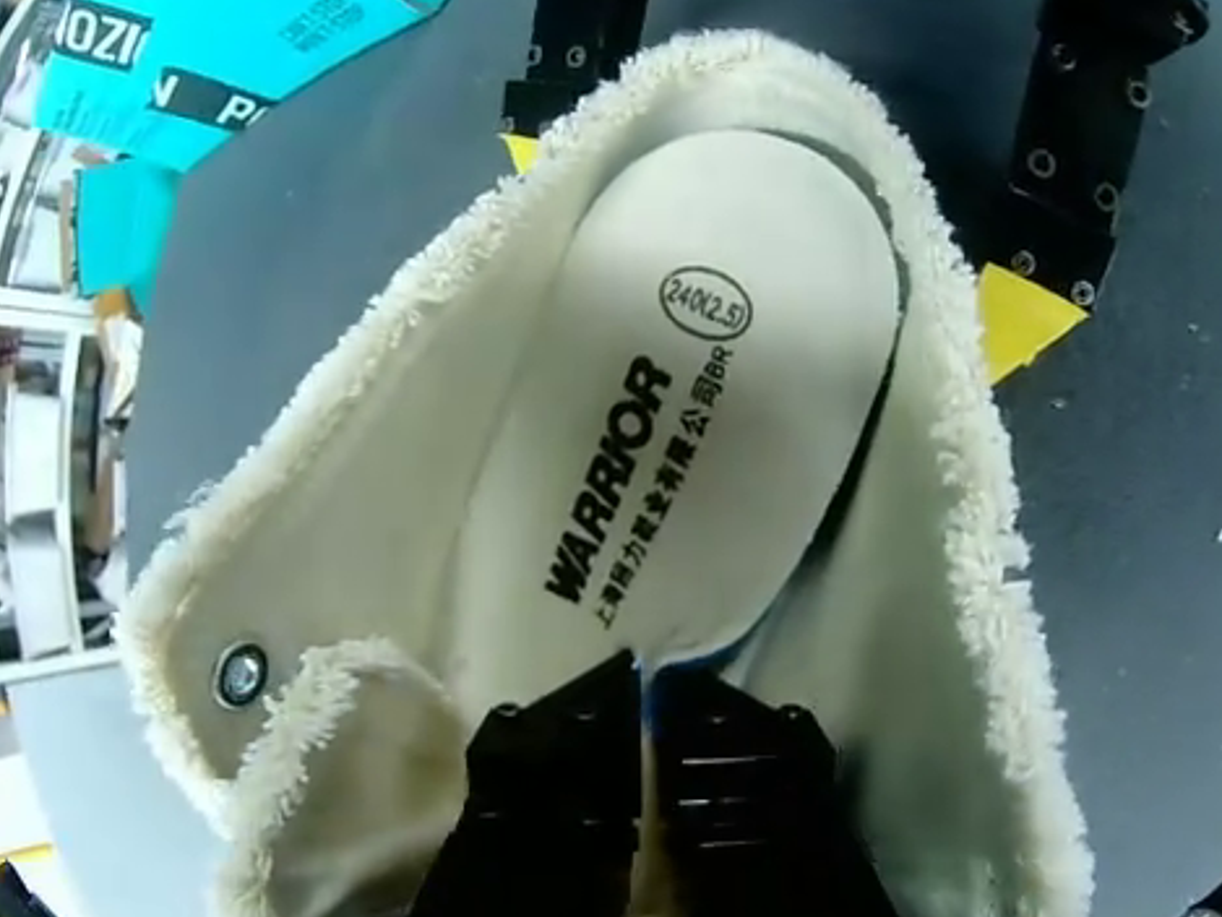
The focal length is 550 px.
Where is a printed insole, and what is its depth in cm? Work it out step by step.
Pixel: (702, 368)
Opposite edges: (516, 381), (826, 505)
Size in pixels = √((826 - 516)² + (505 - 381)²) = 334 px
Physical size ≈ 6.2 cm
Distance = focal length × physical size / size in pixels = 550 × 6.2 / 334 = 10.2 cm
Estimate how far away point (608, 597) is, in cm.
10.4
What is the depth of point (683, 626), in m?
0.101
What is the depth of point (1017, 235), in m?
0.067
